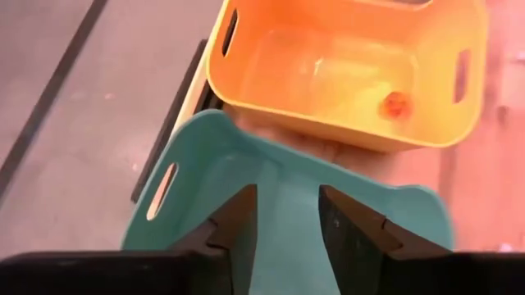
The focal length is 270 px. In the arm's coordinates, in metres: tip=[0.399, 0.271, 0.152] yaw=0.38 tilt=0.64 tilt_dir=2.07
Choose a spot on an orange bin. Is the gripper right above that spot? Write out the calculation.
Orange bin: at (358, 70)
Spot straight below the gripper: (290, 215)
Offset right in the image: about 0.075 m
Offset up in the image: about 0.148 m
Image right, in the arm's axes = (cos(yaw), sin(yaw)) = (cos(0.38), sin(0.38)) = (0.929, 0.371)
Image up, in the arm's axes = (-sin(yaw), cos(yaw)) = (-0.371, 0.929)
Move = offset right * image right + offset up * image up = 0.075 * (0.929, 0.371) + 0.148 * (-0.371, 0.929) = (0.015, 0.165) m
Goal = tip + move = (0.399, 0.271) + (0.015, 0.165) = (0.414, 0.436) m
Distance to move = sqrt(0.015^2 + 0.165^2) = 0.166 m
Lined up (within 0.02 m)? 0.166 >= 0.02, so no
